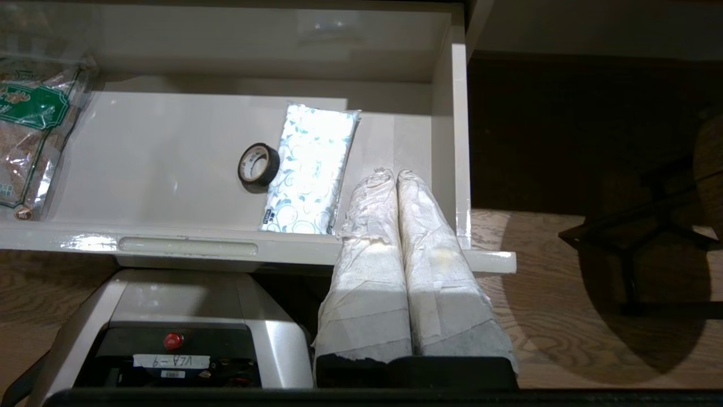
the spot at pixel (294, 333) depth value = 62.1 cm
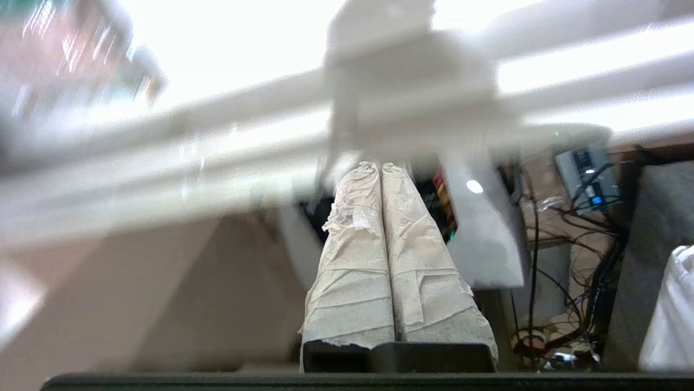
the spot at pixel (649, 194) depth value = 74.3 cm
